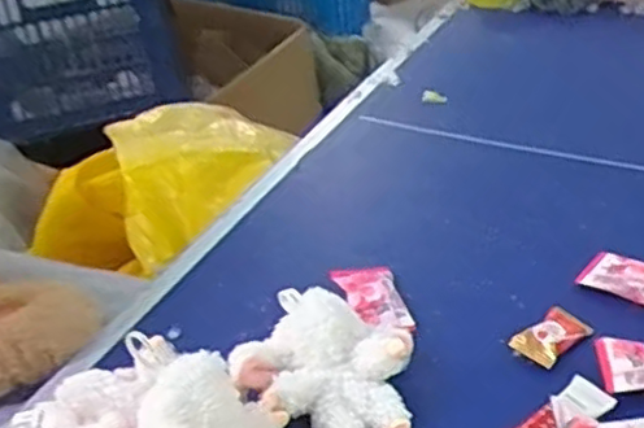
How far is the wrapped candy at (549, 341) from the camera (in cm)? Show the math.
Opposite edges: (523, 357), (573, 315)
Real size ≈ 5.0 cm
Size in pixels = sqrt((573 - 523)^2 + (357 - 315)^2) = 65 px
Focal length ≈ 830 px
Depth = focal length * real size / size in pixels = 830 * 5.0 / 65 = 63.8 cm
